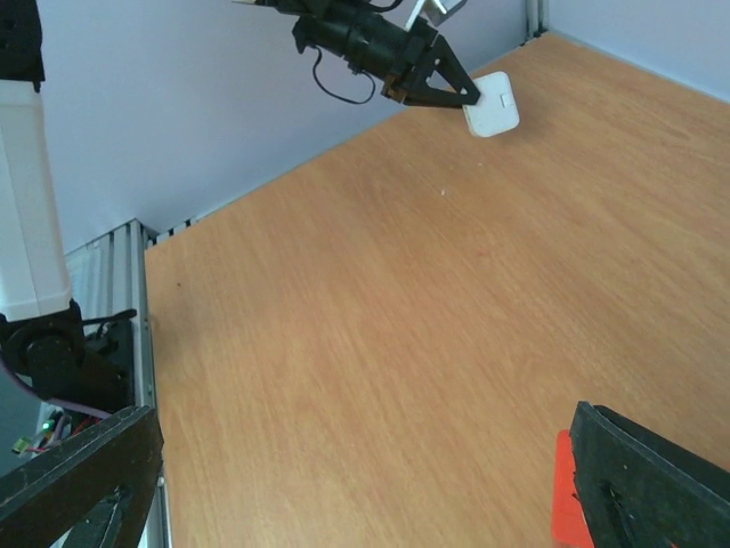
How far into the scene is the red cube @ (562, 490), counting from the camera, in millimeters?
Approximately 241 mm.
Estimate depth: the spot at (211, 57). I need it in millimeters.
The camera is 608 mm from the spot at (211, 57).
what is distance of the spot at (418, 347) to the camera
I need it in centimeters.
Roughly 42.1 cm.
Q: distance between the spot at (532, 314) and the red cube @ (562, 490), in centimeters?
The distance is about 18.8 cm.
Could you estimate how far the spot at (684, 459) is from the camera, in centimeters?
6.6 cm from the camera.
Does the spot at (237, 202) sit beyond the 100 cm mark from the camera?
no
